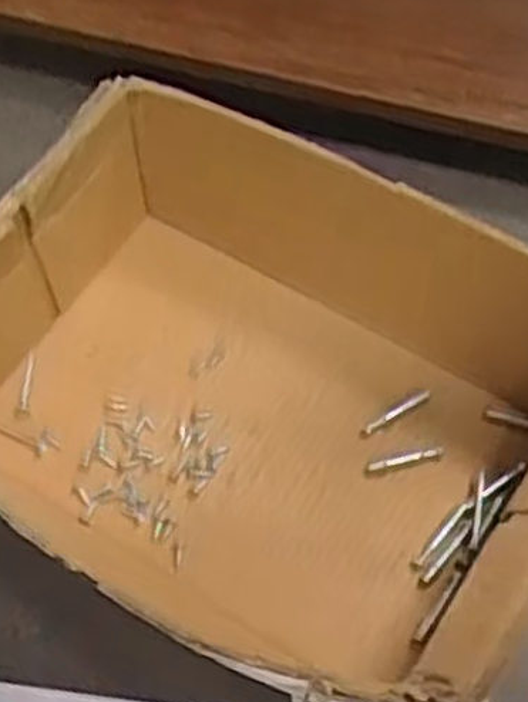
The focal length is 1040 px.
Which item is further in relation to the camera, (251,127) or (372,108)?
(372,108)

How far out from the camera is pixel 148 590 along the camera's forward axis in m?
0.43

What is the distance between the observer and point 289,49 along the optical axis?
541mm

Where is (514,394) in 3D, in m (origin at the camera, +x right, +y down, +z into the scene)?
(0.114, 0.020, 0.472)

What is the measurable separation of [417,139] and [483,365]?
14.1 centimetres

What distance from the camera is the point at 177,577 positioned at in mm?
435

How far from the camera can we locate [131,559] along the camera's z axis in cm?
44.0

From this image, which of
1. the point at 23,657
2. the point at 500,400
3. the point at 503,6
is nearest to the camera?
the point at 23,657

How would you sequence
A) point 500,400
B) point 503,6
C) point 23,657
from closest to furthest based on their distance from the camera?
point 23,657 → point 500,400 → point 503,6

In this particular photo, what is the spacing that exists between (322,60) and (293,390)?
17.6cm

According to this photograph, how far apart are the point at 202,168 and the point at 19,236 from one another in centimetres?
8.9

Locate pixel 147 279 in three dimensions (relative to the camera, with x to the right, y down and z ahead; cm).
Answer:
(-5.7, -3.5, 51.1)

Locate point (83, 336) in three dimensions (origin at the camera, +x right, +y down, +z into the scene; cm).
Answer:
(-8.6, -0.7, 49.9)

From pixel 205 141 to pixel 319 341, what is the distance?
0.353 ft

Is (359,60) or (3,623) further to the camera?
(359,60)

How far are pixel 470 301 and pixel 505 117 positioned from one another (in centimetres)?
11.7

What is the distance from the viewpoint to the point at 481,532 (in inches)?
17.22

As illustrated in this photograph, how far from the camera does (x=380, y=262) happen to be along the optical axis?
0.46m

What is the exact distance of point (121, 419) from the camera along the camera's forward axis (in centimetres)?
47.5

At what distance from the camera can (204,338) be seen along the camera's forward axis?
491 millimetres

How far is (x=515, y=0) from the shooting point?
53.3 centimetres

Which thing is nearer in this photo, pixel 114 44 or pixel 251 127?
pixel 251 127

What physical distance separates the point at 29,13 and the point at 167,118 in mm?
148
